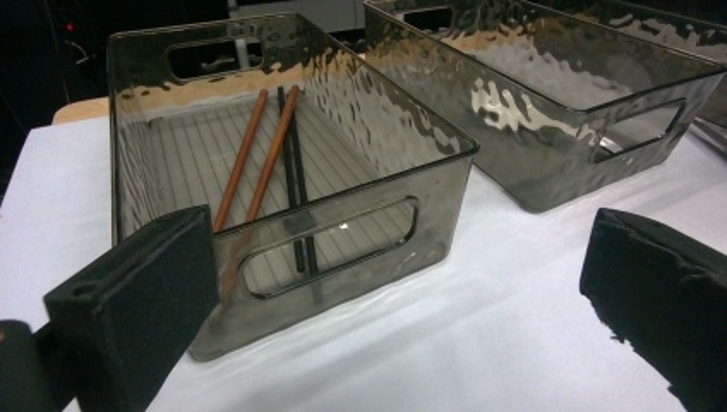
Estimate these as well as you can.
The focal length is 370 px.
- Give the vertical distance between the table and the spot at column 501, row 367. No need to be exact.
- Approximately 0 inches
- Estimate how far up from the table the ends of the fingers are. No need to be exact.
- Approximately 4 inches
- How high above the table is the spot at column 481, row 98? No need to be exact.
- Approximately 2 inches
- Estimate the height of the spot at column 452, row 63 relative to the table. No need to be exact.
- Approximately 3 inches
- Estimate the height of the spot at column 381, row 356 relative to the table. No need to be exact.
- Approximately 0 inches
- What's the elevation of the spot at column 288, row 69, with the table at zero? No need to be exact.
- Approximately 1 inch
